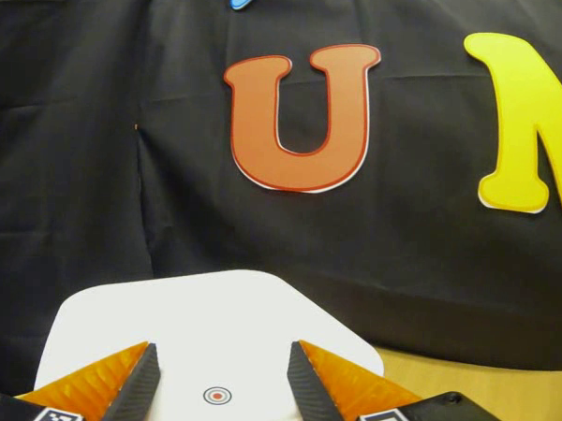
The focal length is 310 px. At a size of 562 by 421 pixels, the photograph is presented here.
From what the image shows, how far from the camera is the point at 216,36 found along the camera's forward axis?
1.794 ft

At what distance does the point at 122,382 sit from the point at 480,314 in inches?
18.97

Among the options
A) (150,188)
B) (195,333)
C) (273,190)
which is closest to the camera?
(195,333)

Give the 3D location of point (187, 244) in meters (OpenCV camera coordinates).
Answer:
(-0.218, 0.091, 0.672)

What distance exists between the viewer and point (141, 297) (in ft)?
0.70

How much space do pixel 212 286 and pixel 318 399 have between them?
16.8 centimetres

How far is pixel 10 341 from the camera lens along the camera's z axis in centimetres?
51.2

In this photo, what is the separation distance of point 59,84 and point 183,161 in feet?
1.29

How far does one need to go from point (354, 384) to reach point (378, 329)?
1.448 feet

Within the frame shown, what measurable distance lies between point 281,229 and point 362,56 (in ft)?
1.19

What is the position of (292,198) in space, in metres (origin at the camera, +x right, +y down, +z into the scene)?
(0.020, -0.022, 0.501)

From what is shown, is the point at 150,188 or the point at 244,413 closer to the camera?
the point at 244,413

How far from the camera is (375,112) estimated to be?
415 mm

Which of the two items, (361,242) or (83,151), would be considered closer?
(361,242)

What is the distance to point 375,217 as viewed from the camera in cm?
44.1

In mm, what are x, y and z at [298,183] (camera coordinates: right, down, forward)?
(29, -50, 491)

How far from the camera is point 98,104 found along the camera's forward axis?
1.904 ft

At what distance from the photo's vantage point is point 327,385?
100mm

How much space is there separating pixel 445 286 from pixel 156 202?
637 millimetres

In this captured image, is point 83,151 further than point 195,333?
Yes

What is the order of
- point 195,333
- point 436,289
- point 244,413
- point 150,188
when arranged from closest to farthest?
point 244,413, point 195,333, point 436,289, point 150,188

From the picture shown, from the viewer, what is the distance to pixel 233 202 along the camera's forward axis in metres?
0.56

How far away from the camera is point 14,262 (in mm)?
514
